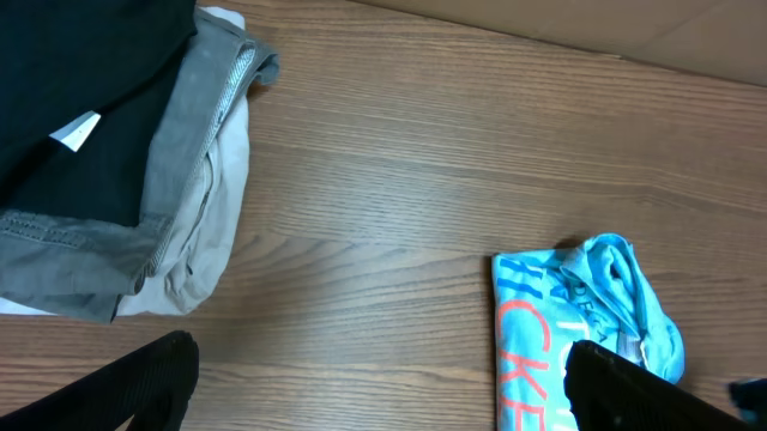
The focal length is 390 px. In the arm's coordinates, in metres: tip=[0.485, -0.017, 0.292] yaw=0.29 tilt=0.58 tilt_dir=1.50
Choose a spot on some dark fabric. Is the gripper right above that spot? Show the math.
Dark fabric: pixel (91, 52)
Going straight down, the gripper lands at: (315, 274)
Gap right in the picture ~ -0.140 m
Gap up in the picture ~ 0.138 m
Picture right, in the arm's axes = (cos(yaw), sin(yaw)) = (cos(0.29), sin(0.29)) = (0.958, 0.286)
Picture up, in the arm's axes = (-sin(yaw), cos(yaw)) = (-0.286, 0.958)
Move = gap right * picture right + gap up * picture up = -0.140 * (0.958, 0.286) + 0.138 * (-0.286, 0.958) = (-0.174, 0.092) m
New position = tip + move = (0.485, -0.017) + (-0.174, 0.092) = (0.311, 0.075) m
Distance to move = sqrt((-0.174)**2 + 0.092**2) = 0.197 m
Lined up (within 0.02 m)? 0.197 >= 0.02, so no
